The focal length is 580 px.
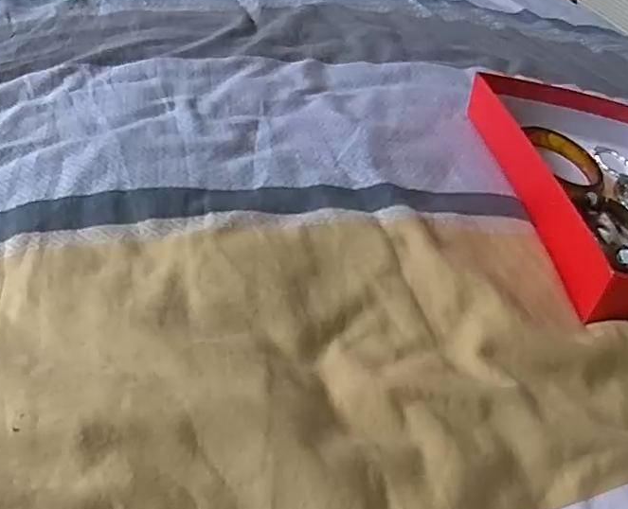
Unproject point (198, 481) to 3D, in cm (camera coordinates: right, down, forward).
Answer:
(-3.6, 7.4, 17.7)

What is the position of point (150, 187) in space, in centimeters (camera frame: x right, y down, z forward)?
(-8.4, -3.7, 29.9)

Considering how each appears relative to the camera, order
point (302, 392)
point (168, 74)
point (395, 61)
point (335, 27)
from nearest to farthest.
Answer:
1. point (302, 392)
2. point (168, 74)
3. point (395, 61)
4. point (335, 27)

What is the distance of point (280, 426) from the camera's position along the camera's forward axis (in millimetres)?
193

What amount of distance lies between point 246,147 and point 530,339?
19.3cm

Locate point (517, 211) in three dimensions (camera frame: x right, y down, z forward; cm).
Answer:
(12.7, -3.1, 34.7)

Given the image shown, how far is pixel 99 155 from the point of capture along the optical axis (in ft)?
1.04

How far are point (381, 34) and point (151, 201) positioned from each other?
1.153ft

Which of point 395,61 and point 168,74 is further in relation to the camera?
point 395,61

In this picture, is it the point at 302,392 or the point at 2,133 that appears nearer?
the point at 302,392

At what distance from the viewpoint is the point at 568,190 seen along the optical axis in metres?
0.36

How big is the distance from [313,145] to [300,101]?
0.06 m

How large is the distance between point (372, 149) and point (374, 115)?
4.9 centimetres

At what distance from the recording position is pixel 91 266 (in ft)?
0.81

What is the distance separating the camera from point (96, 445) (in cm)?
17.7

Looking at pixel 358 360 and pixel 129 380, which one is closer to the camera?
pixel 129 380

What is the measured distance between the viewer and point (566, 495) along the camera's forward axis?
20.9 cm

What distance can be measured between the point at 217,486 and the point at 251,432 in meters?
0.02

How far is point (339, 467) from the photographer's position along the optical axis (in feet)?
0.62

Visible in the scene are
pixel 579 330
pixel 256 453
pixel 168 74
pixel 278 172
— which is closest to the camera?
pixel 256 453

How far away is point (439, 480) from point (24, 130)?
0.31 meters

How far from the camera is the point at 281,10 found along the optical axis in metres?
0.57

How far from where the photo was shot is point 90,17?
51.5cm
